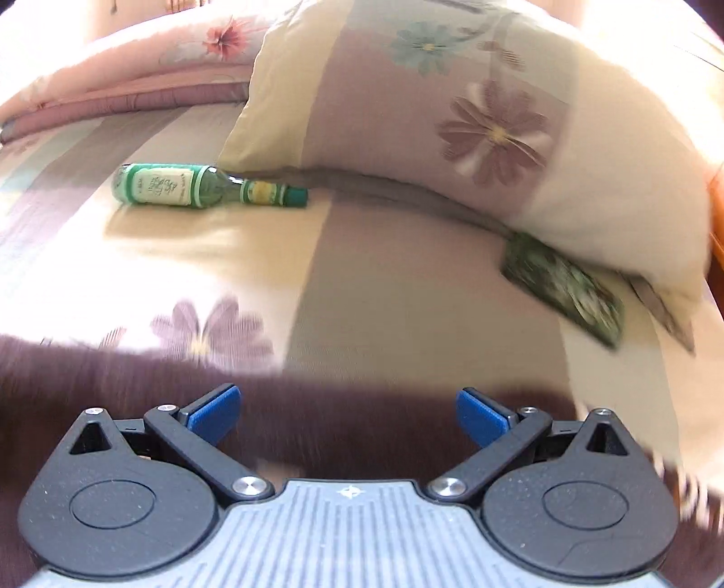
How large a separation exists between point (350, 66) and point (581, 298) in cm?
32.3

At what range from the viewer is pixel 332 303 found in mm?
264

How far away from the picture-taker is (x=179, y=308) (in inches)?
9.89

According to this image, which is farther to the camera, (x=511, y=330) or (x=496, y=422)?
(x=511, y=330)

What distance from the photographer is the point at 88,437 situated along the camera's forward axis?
6.5cm

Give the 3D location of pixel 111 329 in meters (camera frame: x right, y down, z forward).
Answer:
(-0.200, 0.017, 0.231)

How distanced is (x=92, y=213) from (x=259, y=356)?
304 mm

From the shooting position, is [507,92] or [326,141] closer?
[507,92]

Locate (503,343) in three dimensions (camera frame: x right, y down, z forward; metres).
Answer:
(0.125, 0.028, 0.254)

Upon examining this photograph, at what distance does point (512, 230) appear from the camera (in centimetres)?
33.1

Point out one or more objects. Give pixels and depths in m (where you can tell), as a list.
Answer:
- large floral pillow (475, 118): 0.259 m
- folded pink quilt (136, 59): 0.401 m
- flat green printed packet (566, 285): 0.291 m
- green glass bottle (199, 186)
- sweater (344, 421): 0.199 m

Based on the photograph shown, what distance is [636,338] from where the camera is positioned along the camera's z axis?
0.884ft

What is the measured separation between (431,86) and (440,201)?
0.126 m

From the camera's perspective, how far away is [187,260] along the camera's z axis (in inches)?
11.00

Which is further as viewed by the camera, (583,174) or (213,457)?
(583,174)

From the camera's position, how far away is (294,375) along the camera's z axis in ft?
0.739

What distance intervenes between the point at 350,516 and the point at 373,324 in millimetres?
211

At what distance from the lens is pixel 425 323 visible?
26.0 centimetres
